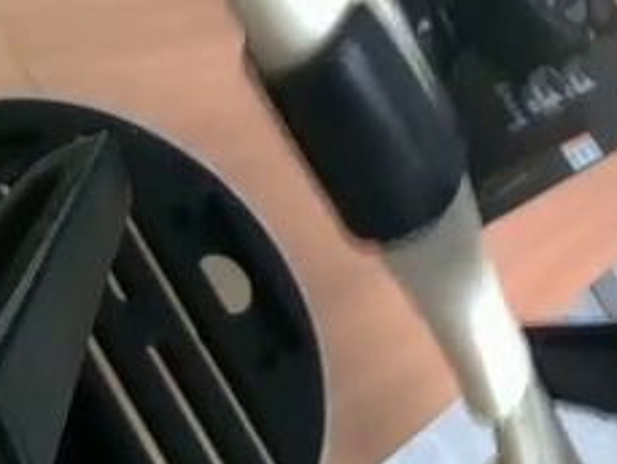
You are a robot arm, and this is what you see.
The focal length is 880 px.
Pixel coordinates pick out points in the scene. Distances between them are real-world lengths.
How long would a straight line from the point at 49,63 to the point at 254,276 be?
about 293 millimetres
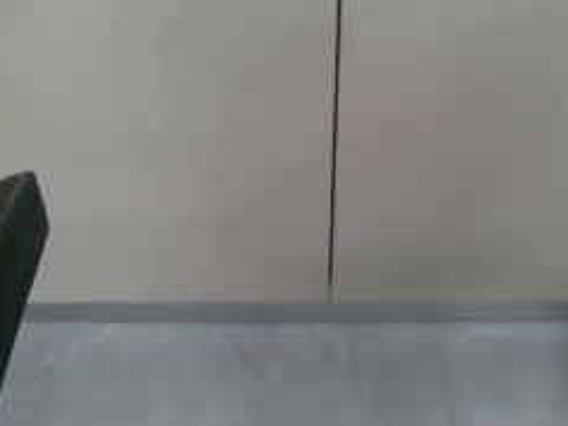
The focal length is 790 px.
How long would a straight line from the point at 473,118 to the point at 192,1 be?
about 226 millimetres
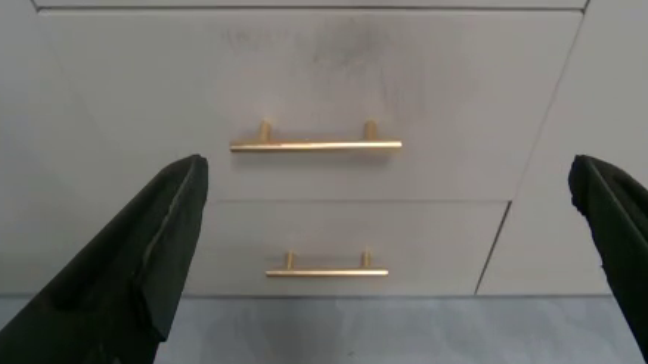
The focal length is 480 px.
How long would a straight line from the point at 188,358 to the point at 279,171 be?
about 453 millimetres
